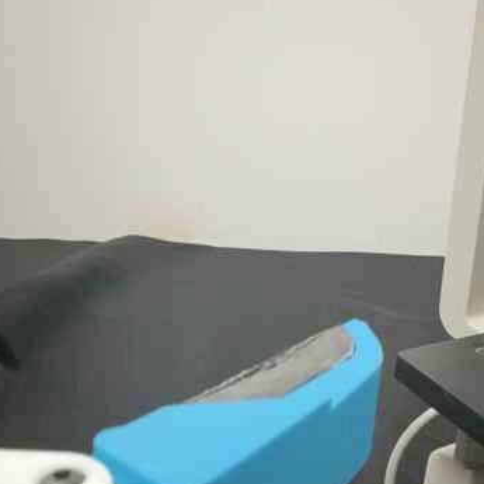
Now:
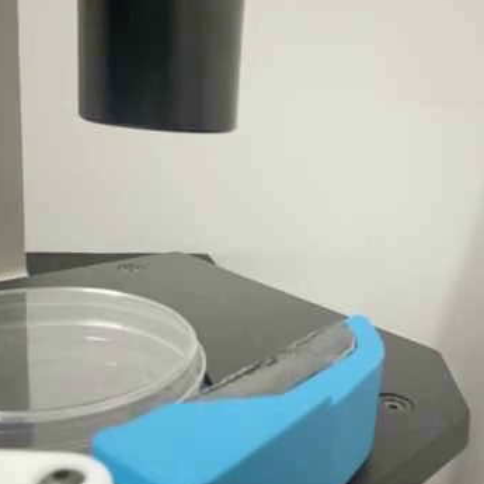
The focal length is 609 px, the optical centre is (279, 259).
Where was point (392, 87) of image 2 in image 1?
out of view
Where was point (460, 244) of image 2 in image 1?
out of view
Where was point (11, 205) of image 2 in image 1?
out of view
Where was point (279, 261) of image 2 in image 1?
out of view
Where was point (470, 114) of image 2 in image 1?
out of view
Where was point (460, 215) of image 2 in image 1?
out of view
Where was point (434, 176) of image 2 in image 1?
out of view
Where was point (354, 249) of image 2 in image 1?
out of view
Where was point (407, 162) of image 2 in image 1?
out of view
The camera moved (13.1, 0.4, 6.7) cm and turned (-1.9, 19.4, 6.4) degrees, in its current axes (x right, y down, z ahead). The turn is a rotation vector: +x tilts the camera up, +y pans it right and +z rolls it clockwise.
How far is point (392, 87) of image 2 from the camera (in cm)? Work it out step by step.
Same point in image 1: out of view, so can't triangulate
Depth by eye ≈ 44.2 cm
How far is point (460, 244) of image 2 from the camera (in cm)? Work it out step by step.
Same point in image 1: out of view, so can't triangulate
Depth by eye ≈ 43.4 cm
